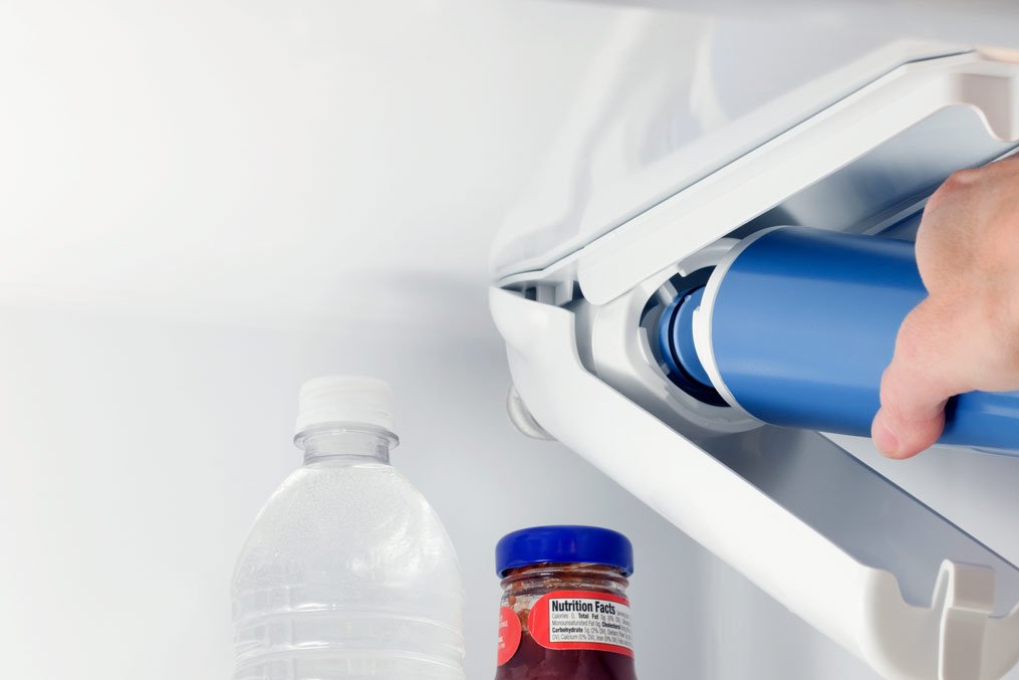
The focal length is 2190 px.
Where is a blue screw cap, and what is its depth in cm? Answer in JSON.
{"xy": [565, 546], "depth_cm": 76.8}
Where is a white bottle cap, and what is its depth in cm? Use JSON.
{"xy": [343, 403], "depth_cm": 78.4}
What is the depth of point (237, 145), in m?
0.70
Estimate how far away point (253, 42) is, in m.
0.63
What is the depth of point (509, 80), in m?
0.66
